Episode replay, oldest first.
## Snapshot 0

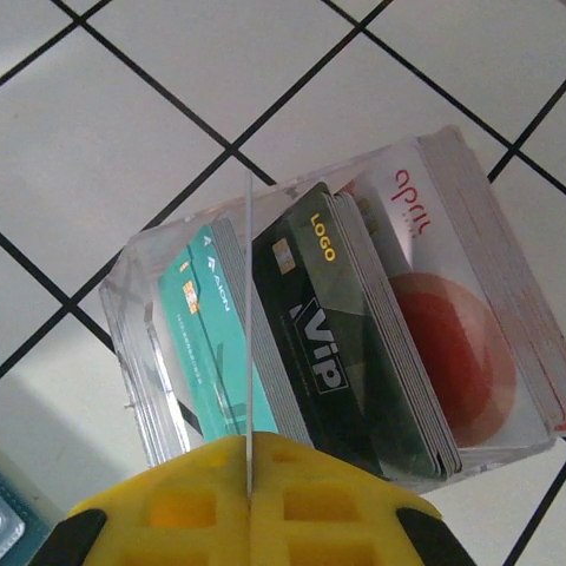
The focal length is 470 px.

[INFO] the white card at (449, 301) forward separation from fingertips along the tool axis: 4.7 cm
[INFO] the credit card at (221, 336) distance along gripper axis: 5.8 cm
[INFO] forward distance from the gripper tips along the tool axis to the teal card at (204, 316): 6.7 cm
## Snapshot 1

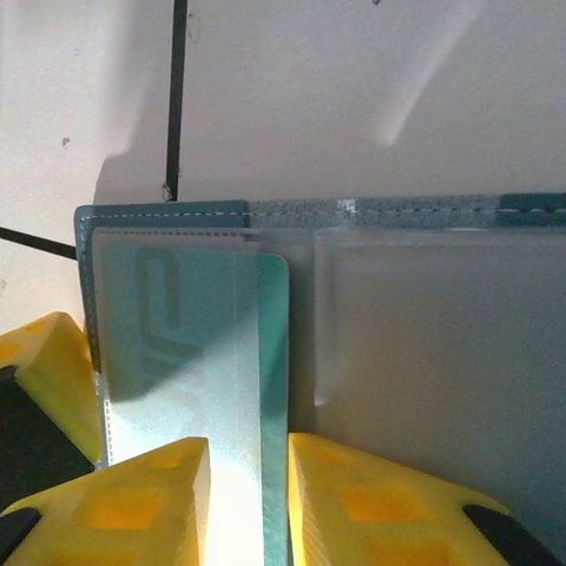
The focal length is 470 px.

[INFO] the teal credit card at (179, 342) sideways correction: 1.5 cm left
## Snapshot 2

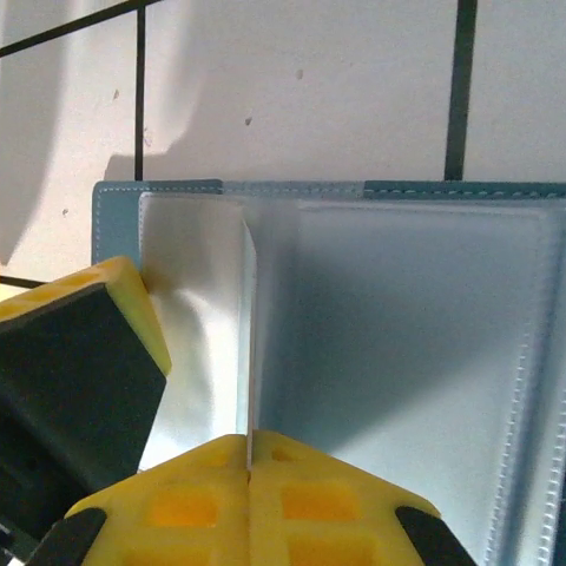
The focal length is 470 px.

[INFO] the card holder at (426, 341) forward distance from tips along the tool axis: 2.1 cm
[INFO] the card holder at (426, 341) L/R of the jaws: Right
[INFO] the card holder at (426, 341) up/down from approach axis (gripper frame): 1.4 cm up
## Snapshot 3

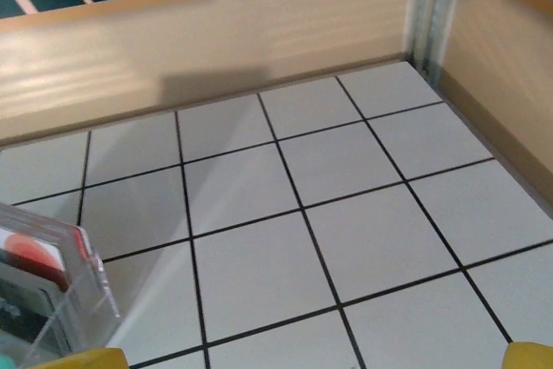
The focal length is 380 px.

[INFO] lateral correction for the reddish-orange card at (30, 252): Left
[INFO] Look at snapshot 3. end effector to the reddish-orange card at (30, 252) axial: 13.7 cm
